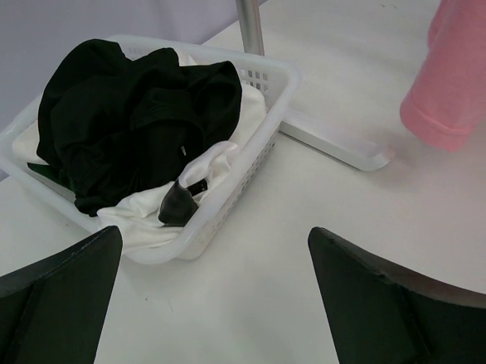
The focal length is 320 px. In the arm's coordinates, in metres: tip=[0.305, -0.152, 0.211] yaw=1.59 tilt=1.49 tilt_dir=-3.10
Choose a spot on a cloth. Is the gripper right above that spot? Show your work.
Cloth: at (444, 104)
Going straight down, the gripper lands at: (277, 333)
Error right in the picture ~ 0.156 m
Error up in the picture ~ 0.128 m
Picture right, in the arm's axes = (cos(yaw), sin(yaw)) = (cos(1.59), sin(1.59)) = (-0.019, 1.000)
Picture up, in the arm's axes = (-sin(yaw), cos(yaw)) = (-1.000, -0.019)
Move = error right * picture right + error up * picture up = 0.156 * (-0.019, 1.000) + 0.128 * (-1.000, -0.019) = (-0.131, 0.154) m
New position = tip + move = (0.305, -0.152) + (-0.131, 0.154) = (0.174, 0.002) m
Length of the move = sqrt((-0.131)**2 + 0.154**2) = 0.202 m
Lined up (within 0.02 m)? 0.202 >= 0.02, so no
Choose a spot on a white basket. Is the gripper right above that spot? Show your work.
White basket: at (276, 78)
Going straight down, the gripper lands at: (277, 333)
Error right in the picture ~ 0.035 m
Error up in the picture ~ 0.246 m
Picture right, in the arm's axes = (cos(yaw), sin(yaw)) = (cos(1.59), sin(1.59)) = (-0.019, 1.000)
Picture up, in the arm's axes = (-sin(yaw), cos(yaw)) = (-1.000, -0.019)
Move = error right * picture right + error up * picture up = 0.035 * (-0.019, 1.000) + 0.246 * (-1.000, -0.019) = (-0.247, 0.030) m
New position = tip + move = (0.305, -0.152) + (-0.247, 0.030) = (0.058, -0.122) m
Length of the move = sqrt((-0.247)**2 + 0.030**2) = 0.249 m
Lined up (within 0.02 m)? 0.249 >= 0.02, so no
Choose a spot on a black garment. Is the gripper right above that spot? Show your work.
Black garment: at (123, 123)
Going straight down, the gripper lands at: (277, 333)
Error right in the picture ~ -0.108 m
Error up in the picture ~ 0.157 m
Picture right, in the arm's axes = (cos(yaw), sin(yaw)) = (cos(1.59), sin(1.59)) = (-0.019, 1.000)
Picture up, in the arm's axes = (-sin(yaw), cos(yaw)) = (-1.000, -0.019)
Move = error right * picture right + error up * picture up = -0.108 * (-0.019, 1.000) + 0.157 * (-1.000, -0.019) = (-0.155, -0.111) m
New position = tip + move = (0.305, -0.152) + (-0.155, -0.111) = (0.150, -0.263) m
Length of the move = sqrt((-0.155)**2 + (-0.111)**2) = 0.191 m
Lined up (within 0.02 m)? 0.191 >= 0.02, so no
